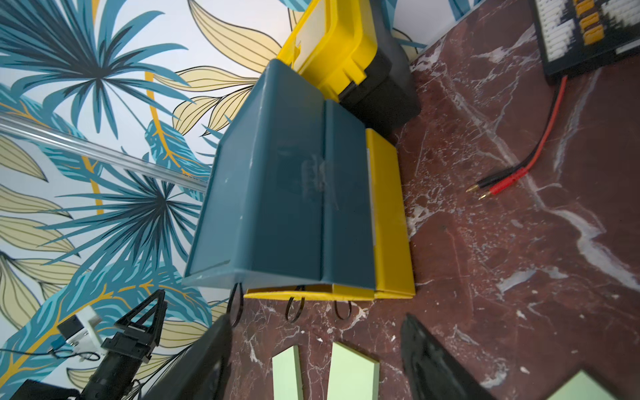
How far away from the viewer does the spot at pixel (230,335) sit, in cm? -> 9.5cm
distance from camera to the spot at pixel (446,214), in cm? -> 27.4cm
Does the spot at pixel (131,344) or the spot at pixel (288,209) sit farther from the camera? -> the spot at pixel (131,344)
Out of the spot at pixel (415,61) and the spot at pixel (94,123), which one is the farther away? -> the spot at pixel (94,123)
